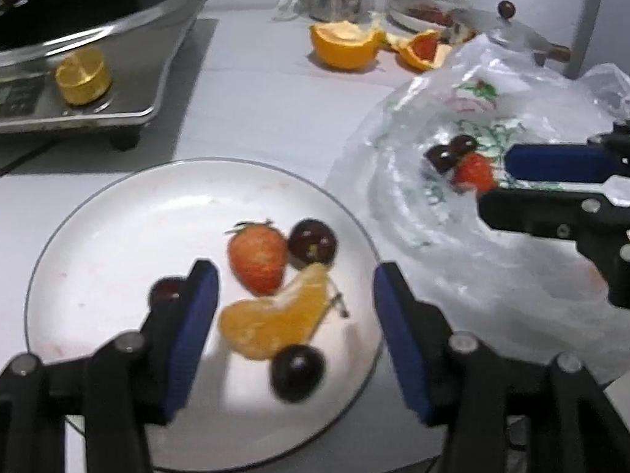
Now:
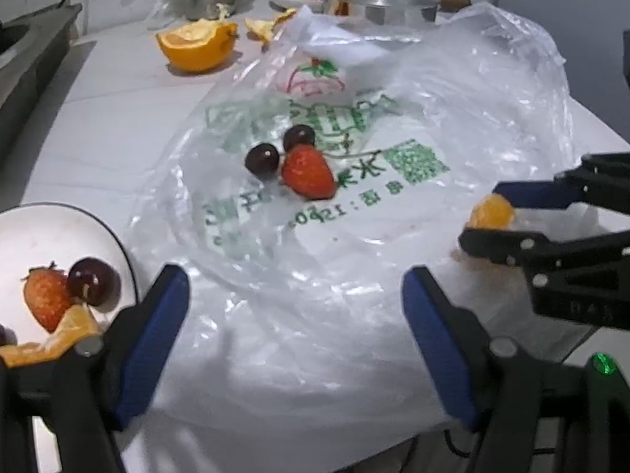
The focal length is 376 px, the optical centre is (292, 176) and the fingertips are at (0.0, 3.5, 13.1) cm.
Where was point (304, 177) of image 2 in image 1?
[478, 180]
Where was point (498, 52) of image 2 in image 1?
[612, 106]
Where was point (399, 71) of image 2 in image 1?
[534, 106]
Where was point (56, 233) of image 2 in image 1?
[248, 193]
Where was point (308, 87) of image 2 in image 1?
[466, 104]
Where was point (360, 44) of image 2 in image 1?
[515, 77]
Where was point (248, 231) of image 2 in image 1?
[435, 218]
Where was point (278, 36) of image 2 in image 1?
[456, 55]
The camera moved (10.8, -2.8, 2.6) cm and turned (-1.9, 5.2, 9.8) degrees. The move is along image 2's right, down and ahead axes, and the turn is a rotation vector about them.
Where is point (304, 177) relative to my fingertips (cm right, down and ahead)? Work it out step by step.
Same point in image 1: (478, 180)
Lens distortion: too large to triangulate
Depth by eye ~ 24.6 cm
Right of the camera = (x - centre x) * depth / focal length = (304 - 292) * 24.6 / 376 = 0.8 cm
Down from the camera = (y - centre y) * depth / focal length = (177 - 176) * 24.6 / 376 = 0.1 cm
Offset = (right, down, depth) - fingertips = (0.8, 0.1, 24.6) - (0.0, 3.5, 13.1) = (0.8, -3.4, 11.5) cm
If I closed now, would that point be between the fingertips? no
